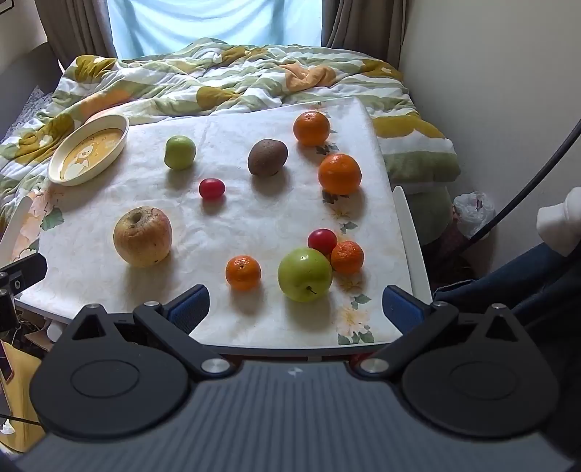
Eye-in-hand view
distance from camera to the large yellow apple @ (142,236) (centimeters) = 25
range to the green apple @ (305,274) (centimeters) = 25
the small orange @ (243,272)-to-empty duck-print bowl @ (90,151) depth gap (centimeters) = 15
farther target (the rumpled striped quilt @ (218,76), the kiwi @ (267,157)) = rumpled striped quilt
camera range to the white chair rail @ (408,232) (centimeters) = 29
the floral-cloth table @ (232,232) z-depth (centimeters) = 32
the green apple @ (305,274)–the kiwi @ (267,157) distance (centimeters) = 18
depth reading for pixel (111,263) (centimeters) = 29
